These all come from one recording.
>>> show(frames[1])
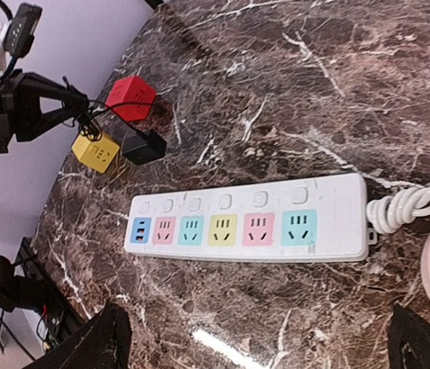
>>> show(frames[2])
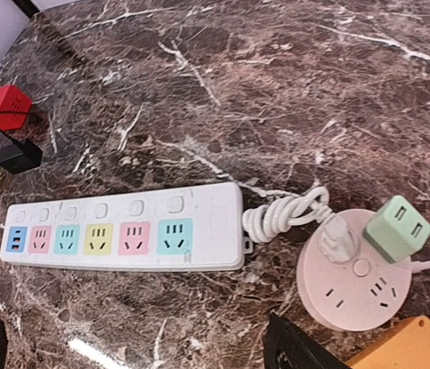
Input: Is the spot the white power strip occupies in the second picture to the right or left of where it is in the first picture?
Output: left
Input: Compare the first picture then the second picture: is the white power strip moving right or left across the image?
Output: left
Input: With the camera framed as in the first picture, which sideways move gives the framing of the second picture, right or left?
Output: right
